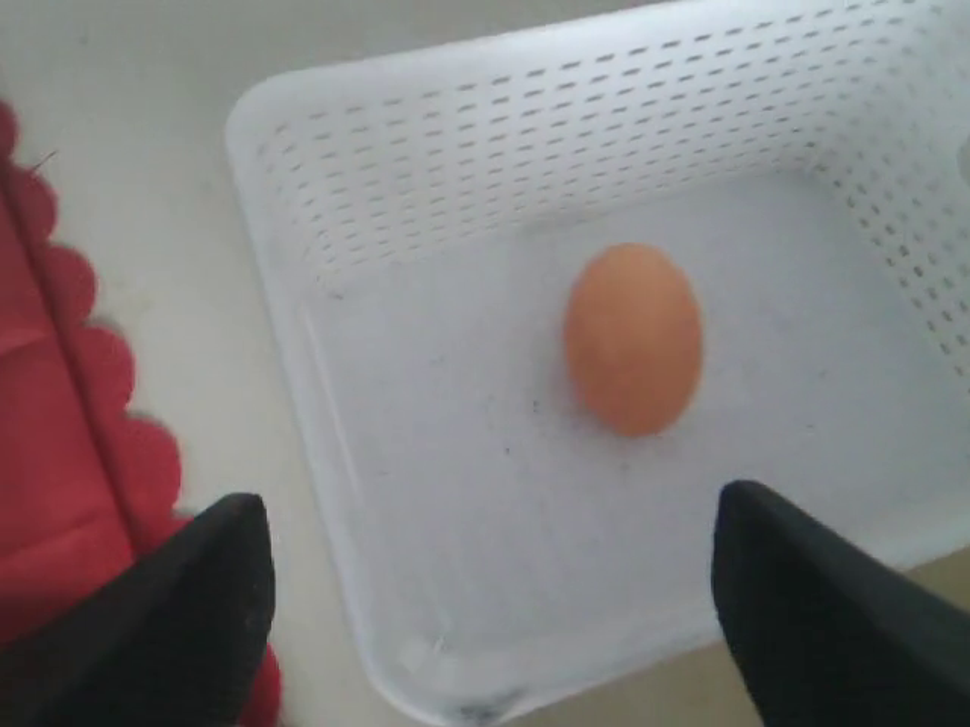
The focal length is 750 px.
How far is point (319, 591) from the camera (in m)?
0.22
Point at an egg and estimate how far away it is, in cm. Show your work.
Pixel: (632, 338)
Edges: (628, 243), (638, 436)
Size in the image = sqrt((638 - 628)^2 + (436 - 243)^2) = 193 px
Physical size ≈ 5.7 cm
Depth = focal length * physical size / size in the image = 750 * 5.7 / 193 = 22.2 cm
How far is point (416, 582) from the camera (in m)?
0.22
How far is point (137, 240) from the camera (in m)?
0.27
